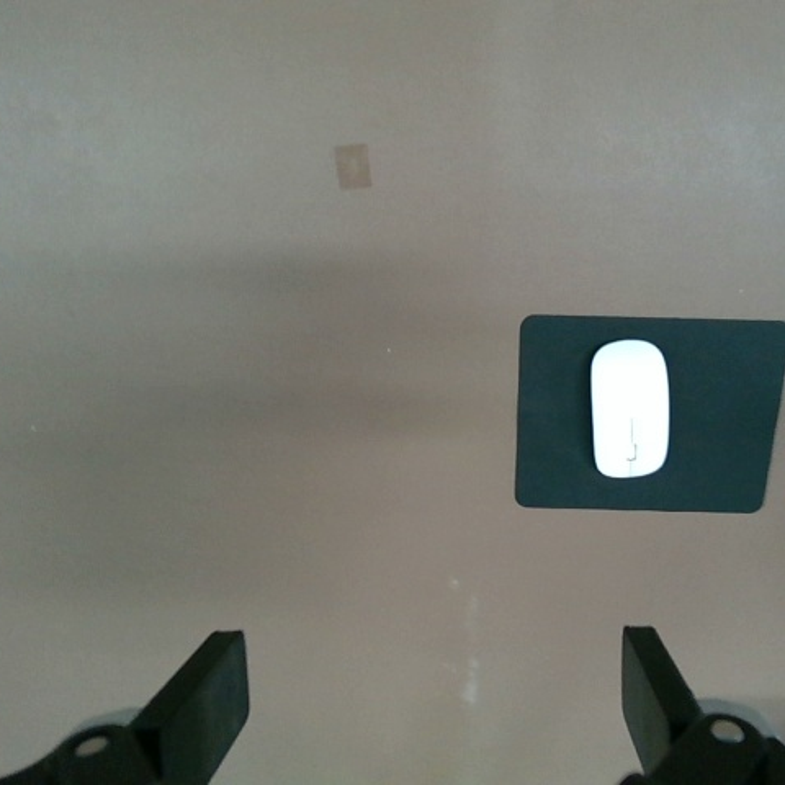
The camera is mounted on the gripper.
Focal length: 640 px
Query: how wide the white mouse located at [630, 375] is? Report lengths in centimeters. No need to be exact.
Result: 6 centimeters
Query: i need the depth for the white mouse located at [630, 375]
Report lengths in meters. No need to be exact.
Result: 0.48 meters
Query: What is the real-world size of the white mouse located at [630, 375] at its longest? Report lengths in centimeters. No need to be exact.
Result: 11 centimeters
